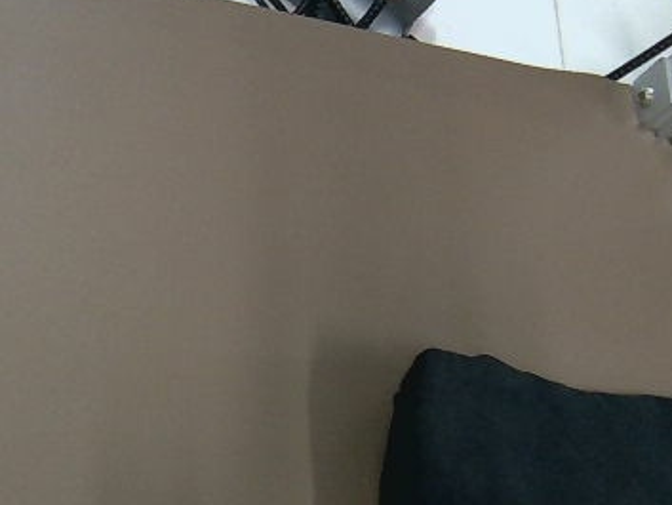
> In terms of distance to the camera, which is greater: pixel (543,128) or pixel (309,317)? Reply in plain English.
Probably pixel (543,128).
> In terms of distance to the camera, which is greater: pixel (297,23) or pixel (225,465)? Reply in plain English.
Probably pixel (297,23).
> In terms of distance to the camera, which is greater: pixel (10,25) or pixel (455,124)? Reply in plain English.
Probably pixel (455,124).
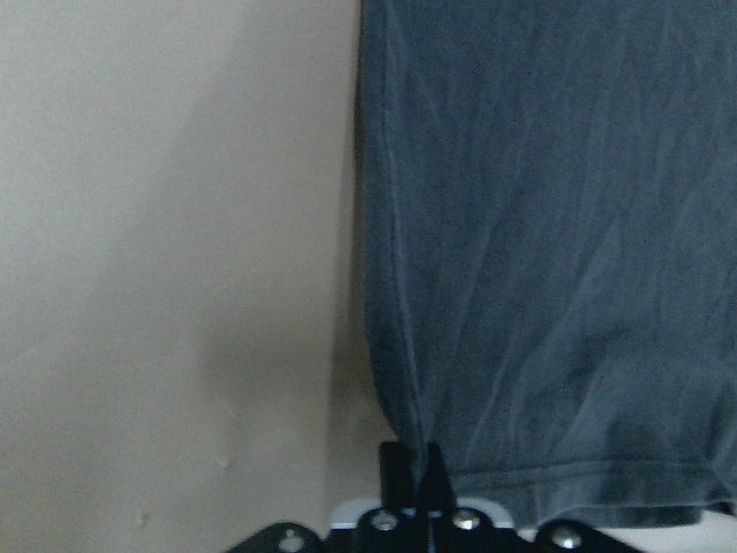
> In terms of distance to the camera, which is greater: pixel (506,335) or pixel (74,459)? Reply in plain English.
Probably pixel (506,335).
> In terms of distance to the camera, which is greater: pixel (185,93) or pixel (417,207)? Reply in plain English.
Probably pixel (417,207).
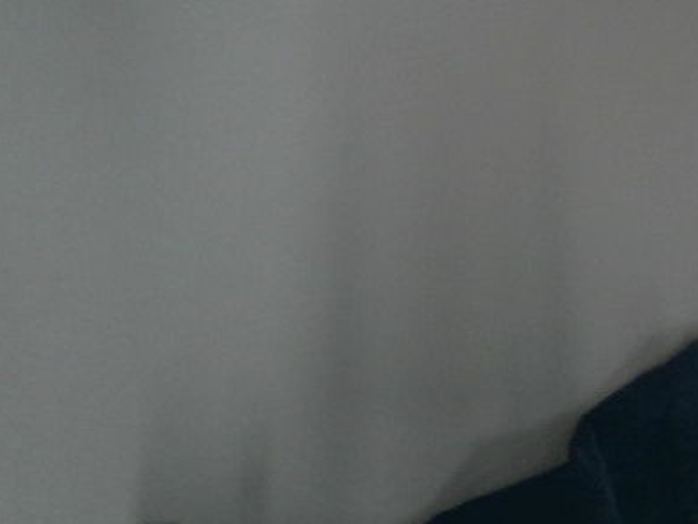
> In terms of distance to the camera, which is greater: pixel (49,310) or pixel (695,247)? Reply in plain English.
Probably pixel (695,247).
